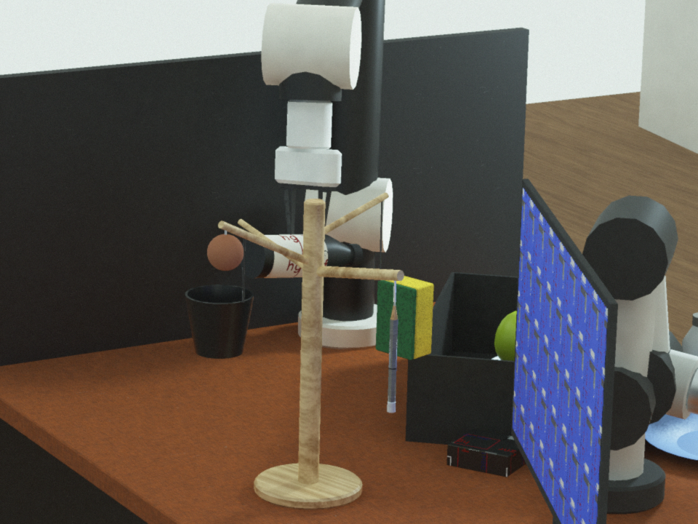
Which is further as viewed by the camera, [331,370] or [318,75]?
[331,370]

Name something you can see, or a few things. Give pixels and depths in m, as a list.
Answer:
- cup (219, 319): 3.468 m
- pencil (392, 361): 3.312 m

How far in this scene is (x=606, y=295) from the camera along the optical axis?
2800mm

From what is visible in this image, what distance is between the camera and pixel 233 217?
4043 mm

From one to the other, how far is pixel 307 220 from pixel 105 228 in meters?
0.657

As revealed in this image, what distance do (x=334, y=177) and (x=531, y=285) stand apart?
0.460 m

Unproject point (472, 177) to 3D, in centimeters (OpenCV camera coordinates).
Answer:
(18.9, -12.9, 424.6)

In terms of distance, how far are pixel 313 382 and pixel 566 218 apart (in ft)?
14.190

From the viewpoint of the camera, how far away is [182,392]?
381.5 cm

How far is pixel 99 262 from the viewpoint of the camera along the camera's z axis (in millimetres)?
3948

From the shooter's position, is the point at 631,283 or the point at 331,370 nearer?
the point at 631,283

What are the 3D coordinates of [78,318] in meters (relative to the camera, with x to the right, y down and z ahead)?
(-0.383, 0.080, 3.953)

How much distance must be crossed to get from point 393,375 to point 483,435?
1.012ft

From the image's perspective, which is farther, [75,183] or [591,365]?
[75,183]

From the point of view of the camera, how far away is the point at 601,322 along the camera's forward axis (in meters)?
2.814

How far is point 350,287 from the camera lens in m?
4.024

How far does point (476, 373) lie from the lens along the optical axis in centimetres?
360.3

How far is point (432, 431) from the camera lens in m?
3.635
